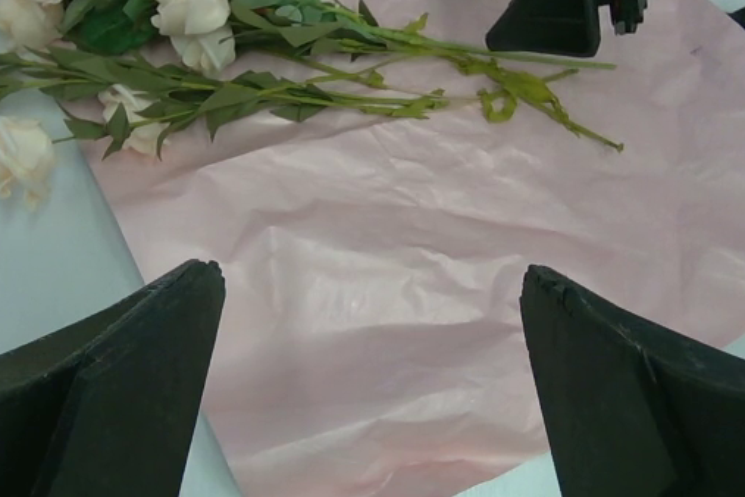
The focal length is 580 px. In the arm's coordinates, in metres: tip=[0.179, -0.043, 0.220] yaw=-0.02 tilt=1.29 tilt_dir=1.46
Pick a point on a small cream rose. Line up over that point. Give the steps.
Small cream rose: at (13, 152)
Spot straight below the gripper: (272, 370)
Gap right in the image ≈ -0.138 m
Gap up in the image ≈ 0.094 m
Image right, in the arm's axes = (cos(yaw), sin(yaw)) = (cos(-0.02), sin(-0.02)) = (1.000, -0.020)
Image up, in the arm's axes = (-sin(yaw), cos(yaw)) = (0.020, 1.000)
Move = gap right · image right + gap up · image up = -0.138 · (1.000, -0.020) + 0.094 · (0.020, 1.000) = (-0.136, 0.097) m
Goal = tip + move = (0.179, -0.043) + (-0.136, 0.097) = (0.043, 0.054) m
Length of the move = √((-0.136)² + 0.097²) = 0.167 m
Lined up to begin with (within 0.02 m)? 0.167 ≥ 0.02, so no
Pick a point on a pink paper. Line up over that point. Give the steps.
Pink paper: at (372, 393)
Spot straight below the gripper: (272, 370)
Gap right in the image ≈ 0.057 m
Gap up in the image ≈ -0.011 m
Image right, in the arm's axes = (cos(yaw), sin(yaw)) = (cos(-0.02), sin(-0.02)) = (1.000, -0.020)
Image up, in the arm's axes = (-sin(yaw), cos(yaw)) = (0.020, 1.000)
Move = gap right · image right + gap up · image up = 0.057 · (1.000, -0.020) + (-0.011) · (0.020, 1.000) = (0.057, -0.012) m
Goal = tip + move = (0.179, -0.043) + (0.057, -0.012) = (0.236, -0.055) m
Length of the move = √(0.057² + (-0.012)²) = 0.058 m
Lined up to begin with (within 0.02 m)? 0.058 ≥ 0.02, so no
